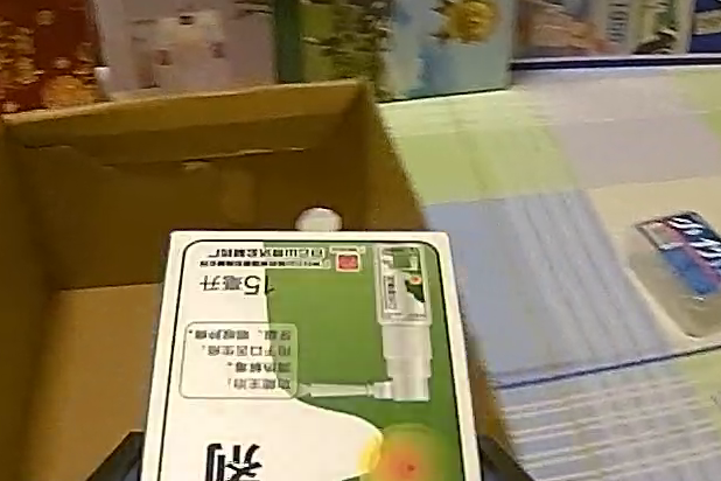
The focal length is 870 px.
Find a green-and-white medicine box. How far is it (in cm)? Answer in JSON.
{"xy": [315, 459], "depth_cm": 11.7}
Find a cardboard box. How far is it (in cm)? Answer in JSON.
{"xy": [198, 190], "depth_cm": 51.4}
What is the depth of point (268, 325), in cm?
13.4
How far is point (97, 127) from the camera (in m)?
0.48
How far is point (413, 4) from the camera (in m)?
0.69
